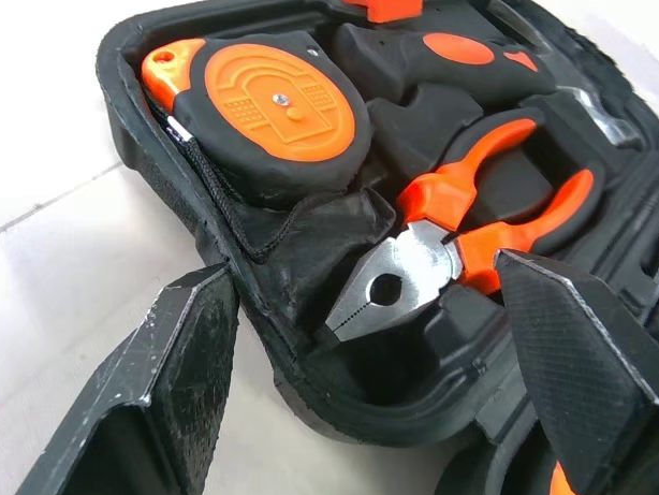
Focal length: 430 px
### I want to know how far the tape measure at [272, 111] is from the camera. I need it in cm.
12.3 cm.

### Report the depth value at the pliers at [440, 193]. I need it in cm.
13.7 cm.

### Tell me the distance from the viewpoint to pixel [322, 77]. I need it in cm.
14.1 cm.

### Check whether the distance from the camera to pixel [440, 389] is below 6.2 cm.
No.

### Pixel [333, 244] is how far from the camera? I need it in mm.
119 mm.

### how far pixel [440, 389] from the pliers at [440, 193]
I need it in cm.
6.2 cm.

